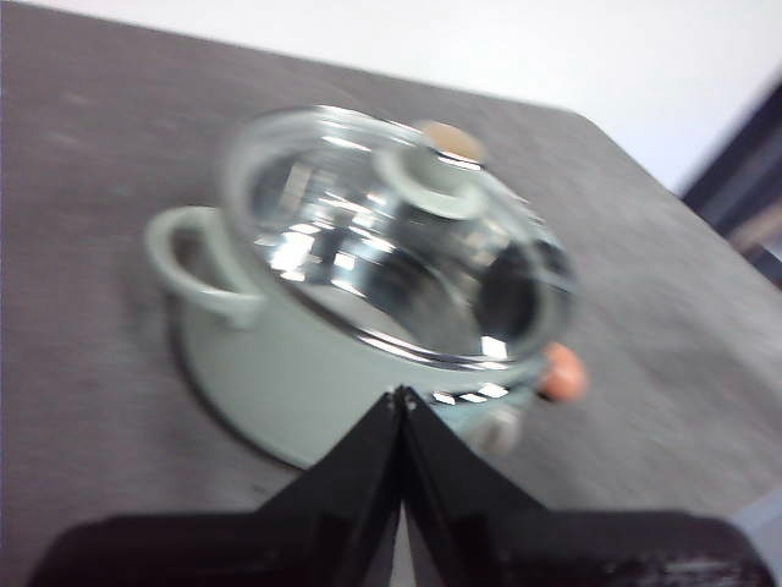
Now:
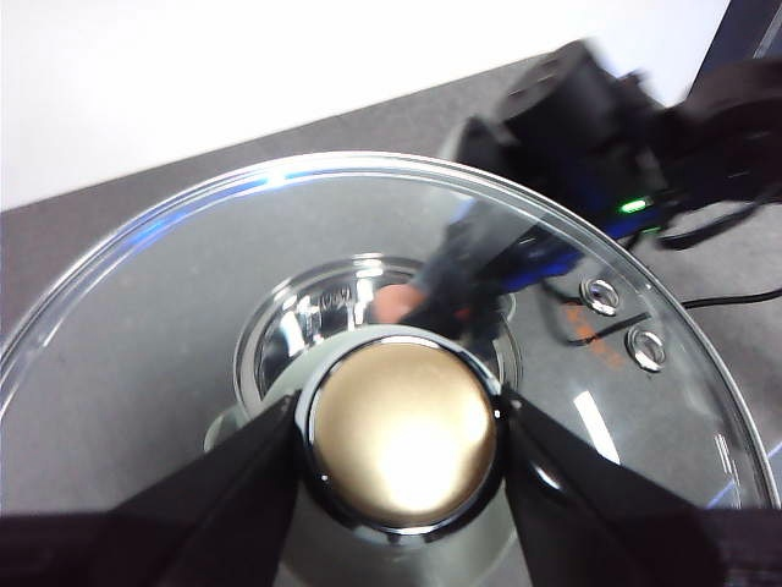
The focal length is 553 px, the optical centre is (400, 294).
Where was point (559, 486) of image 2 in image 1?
on the gripper
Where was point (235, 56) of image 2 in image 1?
out of view
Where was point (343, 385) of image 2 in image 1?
moved
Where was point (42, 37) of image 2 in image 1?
out of view
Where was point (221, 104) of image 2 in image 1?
out of view
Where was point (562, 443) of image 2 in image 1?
on the gripper
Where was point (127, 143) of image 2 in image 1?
out of view
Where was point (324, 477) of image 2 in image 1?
moved
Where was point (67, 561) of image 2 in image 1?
on the gripper
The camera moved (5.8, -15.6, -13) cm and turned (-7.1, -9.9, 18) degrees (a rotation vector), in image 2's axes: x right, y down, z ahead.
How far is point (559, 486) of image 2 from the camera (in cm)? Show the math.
Same point in image 1: it moves with the camera, so can't triangulate
Estimated depth ≈ 9.0 cm
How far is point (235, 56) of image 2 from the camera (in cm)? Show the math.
Same point in image 1: out of view, so can't triangulate
Estimated depth ≈ 75.2 cm
